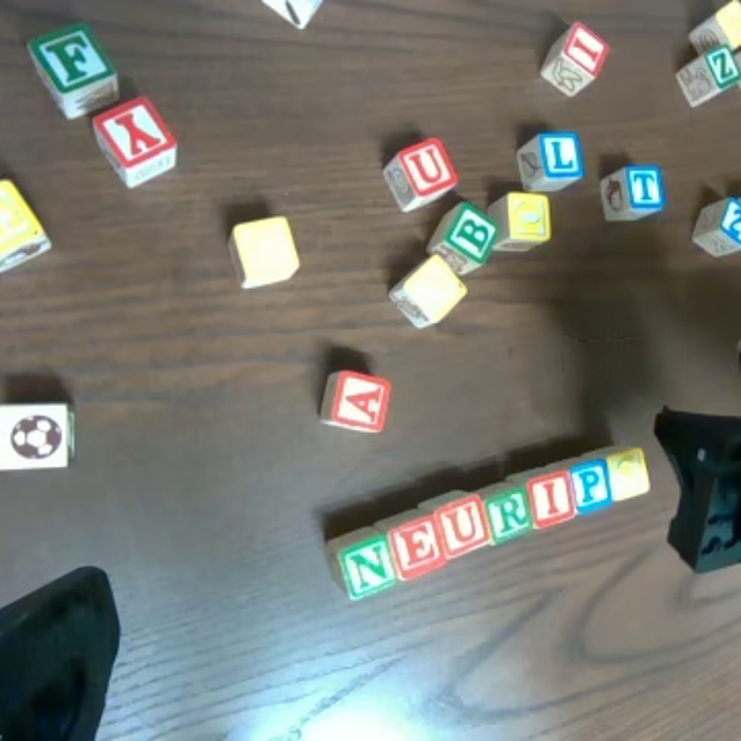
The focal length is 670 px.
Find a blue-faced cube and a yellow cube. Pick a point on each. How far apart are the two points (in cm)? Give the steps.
Blue-faced cube: at (632, 192), depth ~ 46.0 cm
Yellow cube: at (262, 250), depth ~ 36.2 cm
Difference in the image plane ~ 23.7 cm
Depth difference = 46.0 - 36.2 = 9.8 cm
Straight-line distance = sqrt(difference in the image plane**2 + depth difference**2) = sqrt(23.7**2 + 9.8**2) = 25.6 cm
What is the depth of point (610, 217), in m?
0.484
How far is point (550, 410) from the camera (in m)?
0.458
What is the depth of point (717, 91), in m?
0.508
